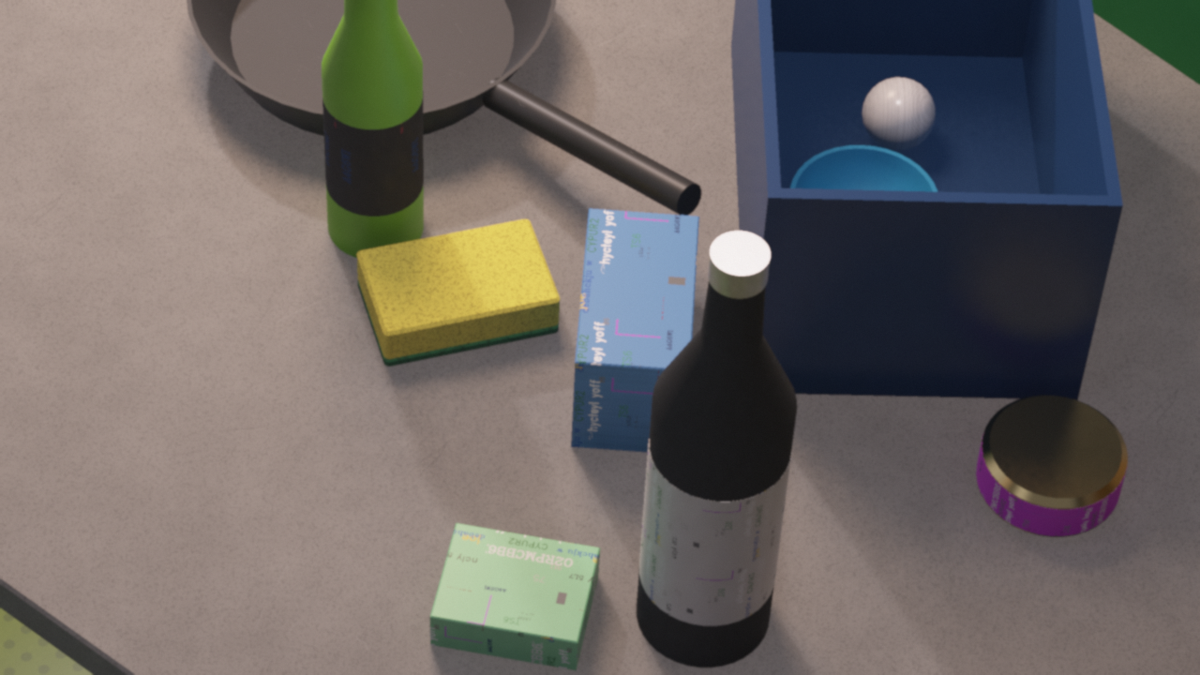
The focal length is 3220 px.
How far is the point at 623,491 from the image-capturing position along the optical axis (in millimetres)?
1879

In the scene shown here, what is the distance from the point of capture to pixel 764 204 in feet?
5.994

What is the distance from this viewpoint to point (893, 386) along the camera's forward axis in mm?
1928

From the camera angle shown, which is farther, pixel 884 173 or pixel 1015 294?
pixel 884 173

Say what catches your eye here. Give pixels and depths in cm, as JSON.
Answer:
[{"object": "ball", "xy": [898, 113], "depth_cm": 203.3}, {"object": "sponge", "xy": [457, 292], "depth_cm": 193.5}]

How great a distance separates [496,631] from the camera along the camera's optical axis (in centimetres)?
178.0

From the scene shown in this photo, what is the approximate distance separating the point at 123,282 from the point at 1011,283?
0.541m

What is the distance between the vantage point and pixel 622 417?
1.876 m

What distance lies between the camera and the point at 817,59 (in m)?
2.120

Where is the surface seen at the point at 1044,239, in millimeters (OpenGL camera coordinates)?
(253, 56, -1831)

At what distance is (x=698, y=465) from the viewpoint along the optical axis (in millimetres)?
1667

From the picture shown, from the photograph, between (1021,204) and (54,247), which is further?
(54,247)

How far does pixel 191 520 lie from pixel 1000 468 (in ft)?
1.532

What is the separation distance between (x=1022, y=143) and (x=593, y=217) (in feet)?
1.059

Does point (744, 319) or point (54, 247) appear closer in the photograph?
point (744, 319)

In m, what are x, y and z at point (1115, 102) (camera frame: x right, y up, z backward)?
(0.337, 0.154, -2.108)

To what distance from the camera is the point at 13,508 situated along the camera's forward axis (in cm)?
185.4

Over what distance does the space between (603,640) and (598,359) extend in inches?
6.36
